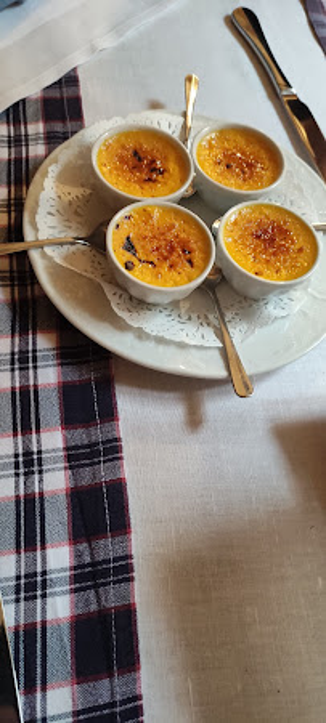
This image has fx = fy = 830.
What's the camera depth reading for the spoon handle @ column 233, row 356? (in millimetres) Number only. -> 554
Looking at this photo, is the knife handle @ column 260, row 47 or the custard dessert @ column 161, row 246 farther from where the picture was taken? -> knife handle
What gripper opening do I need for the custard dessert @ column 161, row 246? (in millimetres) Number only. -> 70
